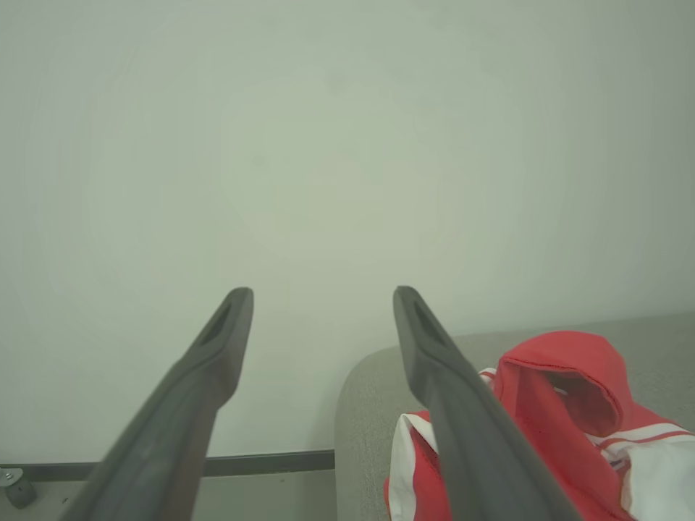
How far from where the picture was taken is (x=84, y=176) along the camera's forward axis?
0.520 m

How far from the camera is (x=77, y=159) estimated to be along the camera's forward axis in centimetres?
51.2

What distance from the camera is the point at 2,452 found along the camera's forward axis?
27.12 inches

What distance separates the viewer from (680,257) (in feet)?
1.794

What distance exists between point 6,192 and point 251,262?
39.1 cm

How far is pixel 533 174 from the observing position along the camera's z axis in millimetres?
515

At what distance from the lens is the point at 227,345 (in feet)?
0.285

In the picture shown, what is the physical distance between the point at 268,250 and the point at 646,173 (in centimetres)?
55.5

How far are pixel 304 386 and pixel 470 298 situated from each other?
1.081 feet

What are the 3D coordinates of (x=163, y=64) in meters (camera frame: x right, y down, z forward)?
(-0.240, -0.256, 0.471)

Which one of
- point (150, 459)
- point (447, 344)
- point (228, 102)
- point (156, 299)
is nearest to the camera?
point (150, 459)

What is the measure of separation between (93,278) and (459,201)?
23.35 inches

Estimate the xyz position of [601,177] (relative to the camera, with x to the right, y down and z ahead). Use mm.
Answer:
(359, -117, 514)

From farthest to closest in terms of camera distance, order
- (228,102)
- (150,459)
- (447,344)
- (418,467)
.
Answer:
(228,102), (418,467), (447,344), (150,459)

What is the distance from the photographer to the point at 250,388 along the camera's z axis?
63.6cm

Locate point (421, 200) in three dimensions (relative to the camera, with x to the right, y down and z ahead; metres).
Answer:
(0.108, -0.087, 0.529)

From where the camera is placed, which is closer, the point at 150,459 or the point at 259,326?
the point at 150,459

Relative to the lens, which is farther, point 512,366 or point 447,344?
point 512,366

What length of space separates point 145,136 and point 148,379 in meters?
0.423

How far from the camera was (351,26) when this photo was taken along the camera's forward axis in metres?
0.460

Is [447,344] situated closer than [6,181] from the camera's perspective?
Yes

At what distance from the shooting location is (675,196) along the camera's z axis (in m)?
0.518

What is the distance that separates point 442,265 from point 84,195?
0.557 metres
